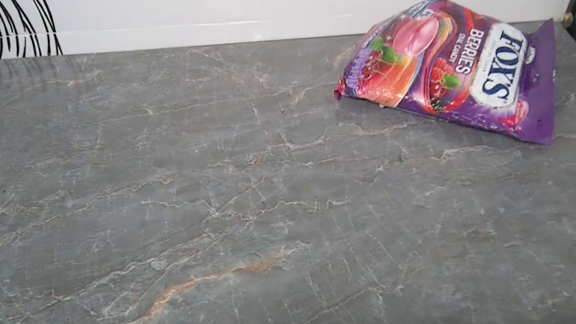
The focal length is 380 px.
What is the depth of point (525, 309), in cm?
20.1
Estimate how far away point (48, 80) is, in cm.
40.5
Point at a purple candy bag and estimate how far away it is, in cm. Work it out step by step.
Location: (443, 63)
Opposite edges: (360, 44), (553, 84)
Apparent size = sqrt((553 - 360)**2 + (84 - 44)**2) = 197 px
True size ~ 15.6 cm
Depth = focal length * true size / apparent size = 380 * 15.6 / 197 = 30.1 cm
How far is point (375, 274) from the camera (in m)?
0.22
